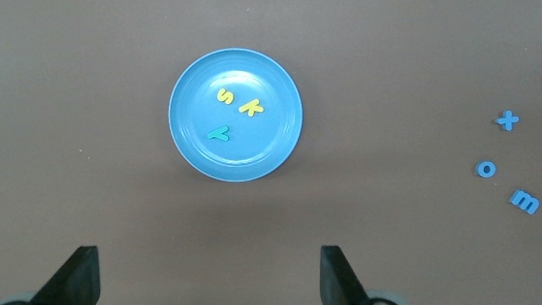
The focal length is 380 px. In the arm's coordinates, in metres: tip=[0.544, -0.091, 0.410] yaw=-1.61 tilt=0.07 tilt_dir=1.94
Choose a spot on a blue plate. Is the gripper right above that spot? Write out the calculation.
Blue plate: at (235, 103)
Spot straight below the gripper: (246, 121)
Error right in the picture ≈ -0.016 m
Error up in the picture ≈ 0.027 m
Picture right, in the arm's axes = (cos(yaw), sin(yaw)) = (cos(-1.61), sin(-1.61)) = (-0.039, -0.999)
Picture up, in the arm's axes = (-sin(yaw), cos(yaw)) = (0.999, -0.039)
Move = error right × picture right + error up × picture up = -0.016 × (-0.039, -0.999) + 0.027 × (0.999, -0.039) = (0.028, 0.015) m
Goal = tip + move = (0.544, -0.091) + (0.028, 0.015) = (0.572, -0.076) m
Distance to move = √(0.028² + 0.015²) = 0.032 m
Lined up (within 0.02 m)? 0.032 ≥ 0.02, so no
